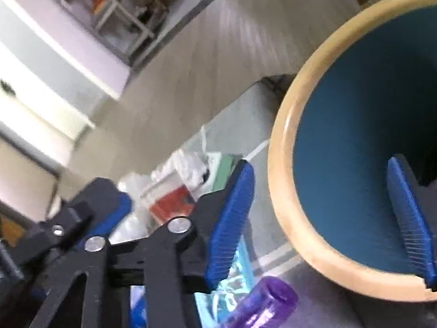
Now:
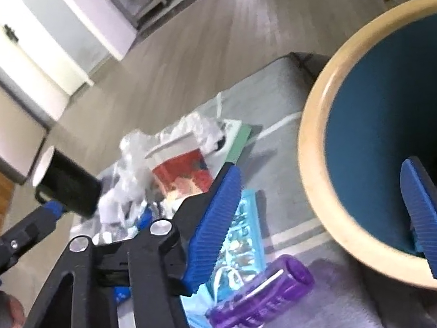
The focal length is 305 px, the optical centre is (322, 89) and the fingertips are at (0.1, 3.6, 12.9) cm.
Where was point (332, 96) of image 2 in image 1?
[297, 119]
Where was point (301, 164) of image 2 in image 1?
[271, 191]
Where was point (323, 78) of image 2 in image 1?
[286, 103]
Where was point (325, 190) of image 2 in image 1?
[294, 214]
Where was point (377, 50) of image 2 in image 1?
[337, 66]
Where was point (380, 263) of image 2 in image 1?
[350, 281]
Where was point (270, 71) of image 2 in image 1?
[245, 99]
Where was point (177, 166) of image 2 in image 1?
[169, 202]
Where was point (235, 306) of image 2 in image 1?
[230, 327]
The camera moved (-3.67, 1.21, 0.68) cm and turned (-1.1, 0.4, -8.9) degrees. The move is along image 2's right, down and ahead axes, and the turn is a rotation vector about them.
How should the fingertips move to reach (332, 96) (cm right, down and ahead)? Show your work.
Same point in image 1: (297, 119)
Lens distortion: small
Without the rotation = (297, 119) rotated by (1.1, -0.4, 8.9) degrees = (291, 109)
Parallax in x = 291 − 332 = -41 px
Pixels from centre = 291 − 322 = -31 px
Depth = (focal length × move right − pixels from centre × move ahead) ÷ parallax = (305 × (-3.67) − (-31) × 0.68) ÷ (-41) = (-1119.35 − (-21.08)) ÷ (-41) = -1098.27 ÷ (-41) = 26.8 cm
Right of the camera = (x − centre x) × depth ÷ focal length = (332 − 322) × 26.8 ÷ 305 = 0.9 cm
Down from the camera = (y − centre y) × depth ÷ focal length = (96 − 89) × 26.8 ÷ 305 = 0.6 cm
From the fingertips = (right, down, depth) − fingertips = (0.9, 0.6, 26.8) − (0.1, 3.6, 12.9) = (0.8, -3.0, 13.9) cm
Between the fingers? no
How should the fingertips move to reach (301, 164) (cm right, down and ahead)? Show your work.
Same point in image 1: (271, 191)
Lens distortion: small
Without the rotation = (271, 191) rotated by (1.1, -0.4, 8.9) degrees = (254, 175)
Parallax in x = 254 − 301 = -47 px
Pixels from centre = 254 − 322 = -68 px
Depth = (focal length × move right − pixels from centre × move ahead) ÷ parallax = (305 × (-3.67) − (-68) × 0.68) ÷ (-47) = (-1119.35 − (-46.24)) ÷ (-47) = -1073.11 ÷ (-47) = 22.8 cm
Right of the camera = (x − centre x) × depth ÷ focal length = (301 − 322) × 22.8 ÷ 305 = -1.6 cm
Down from the camera = (y − centre y) × depth ÷ focal length = (164 − 89) × 22.8 ÷ 305 = 5.6 cm
From the fingertips = (right, down, depth) − fingertips = (-1.6, 5.6, 22.8) − (0.1, 3.6, 12.9) = (-1.7, 2.0, 9.9) cm
Between the fingers? no
